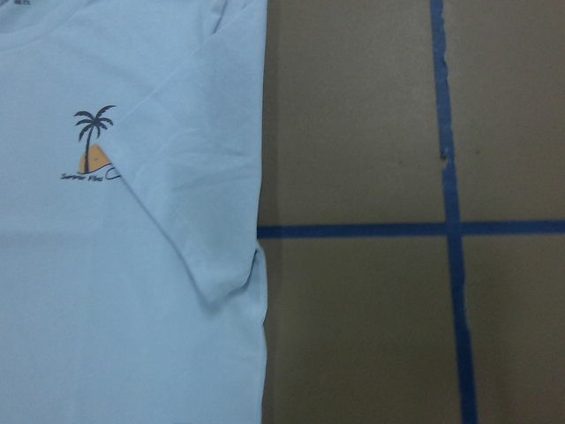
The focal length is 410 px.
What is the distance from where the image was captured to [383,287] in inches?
11.50

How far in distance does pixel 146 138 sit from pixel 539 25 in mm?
326

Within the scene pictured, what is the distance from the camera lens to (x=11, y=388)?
1.062ft

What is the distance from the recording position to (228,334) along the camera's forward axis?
0.304 m

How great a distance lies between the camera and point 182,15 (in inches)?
14.50

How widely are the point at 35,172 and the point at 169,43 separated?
0.165 metres

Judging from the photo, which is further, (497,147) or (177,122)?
(177,122)

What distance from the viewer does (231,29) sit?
355 mm

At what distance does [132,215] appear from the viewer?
33.7 cm

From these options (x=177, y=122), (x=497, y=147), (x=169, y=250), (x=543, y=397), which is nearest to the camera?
(x=543, y=397)

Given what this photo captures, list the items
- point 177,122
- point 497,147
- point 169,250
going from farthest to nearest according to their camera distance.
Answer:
point 177,122
point 169,250
point 497,147

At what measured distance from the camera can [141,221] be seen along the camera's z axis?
335 millimetres

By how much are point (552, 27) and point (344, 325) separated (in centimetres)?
27.5

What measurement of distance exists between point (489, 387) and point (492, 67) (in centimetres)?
23.1

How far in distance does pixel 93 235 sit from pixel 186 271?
89 mm

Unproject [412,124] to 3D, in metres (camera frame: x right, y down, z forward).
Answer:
(0.099, -0.066, 0.312)

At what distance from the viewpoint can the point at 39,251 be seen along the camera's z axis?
1.129 ft

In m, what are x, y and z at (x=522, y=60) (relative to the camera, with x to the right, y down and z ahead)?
(0.181, -0.114, 0.308)

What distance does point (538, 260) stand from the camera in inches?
10.97

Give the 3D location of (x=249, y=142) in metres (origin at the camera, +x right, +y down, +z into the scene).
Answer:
(-0.028, -0.055, 0.332)

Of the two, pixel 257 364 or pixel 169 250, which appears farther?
pixel 169 250

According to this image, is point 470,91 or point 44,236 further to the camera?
point 44,236

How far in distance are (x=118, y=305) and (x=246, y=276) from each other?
0.352 ft
